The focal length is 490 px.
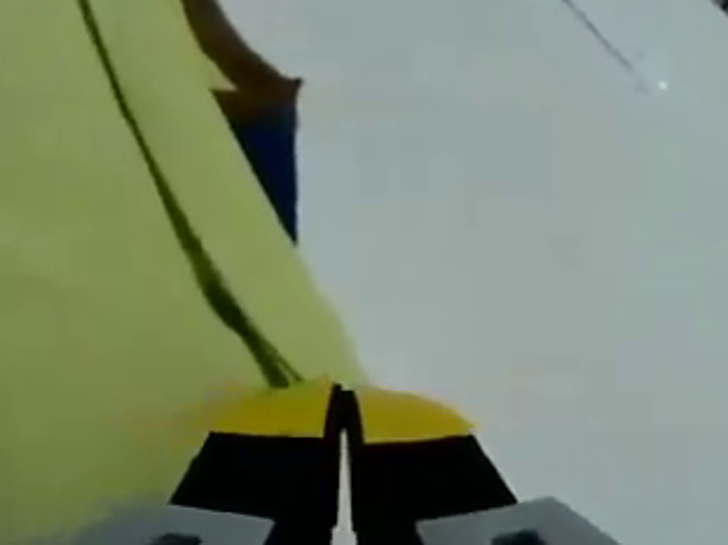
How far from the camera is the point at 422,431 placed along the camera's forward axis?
0.097 metres

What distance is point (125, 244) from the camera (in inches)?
5.74

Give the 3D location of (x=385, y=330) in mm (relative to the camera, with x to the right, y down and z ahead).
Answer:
(7, 20, 169)

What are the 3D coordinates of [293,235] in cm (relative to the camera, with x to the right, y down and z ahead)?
(-2.4, -1.3, 16.8)

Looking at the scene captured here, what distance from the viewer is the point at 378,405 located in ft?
0.350

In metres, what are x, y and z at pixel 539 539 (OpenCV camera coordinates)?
(0.025, 0.041, 0.062)

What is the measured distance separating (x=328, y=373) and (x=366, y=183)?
79mm

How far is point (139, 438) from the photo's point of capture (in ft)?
0.413

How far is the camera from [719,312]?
0.801 ft

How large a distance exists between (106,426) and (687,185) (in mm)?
349

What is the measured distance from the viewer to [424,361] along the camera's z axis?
16.9cm

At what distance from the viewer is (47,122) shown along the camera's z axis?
14.9cm

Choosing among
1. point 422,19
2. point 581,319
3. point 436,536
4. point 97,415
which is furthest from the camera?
point 422,19

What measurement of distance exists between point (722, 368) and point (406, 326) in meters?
0.198

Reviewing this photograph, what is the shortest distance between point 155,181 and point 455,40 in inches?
7.37

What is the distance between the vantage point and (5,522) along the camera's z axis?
0.099m

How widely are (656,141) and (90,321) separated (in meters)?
0.343

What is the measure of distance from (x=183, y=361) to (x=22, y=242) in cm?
6.5

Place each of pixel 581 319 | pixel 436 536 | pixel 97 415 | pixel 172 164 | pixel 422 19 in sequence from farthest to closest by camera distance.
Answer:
pixel 422 19 > pixel 581 319 > pixel 172 164 > pixel 97 415 > pixel 436 536

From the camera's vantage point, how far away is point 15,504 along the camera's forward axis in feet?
0.338

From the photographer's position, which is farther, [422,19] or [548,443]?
[422,19]

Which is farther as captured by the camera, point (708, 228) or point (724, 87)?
point (724, 87)

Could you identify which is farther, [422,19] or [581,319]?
[422,19]
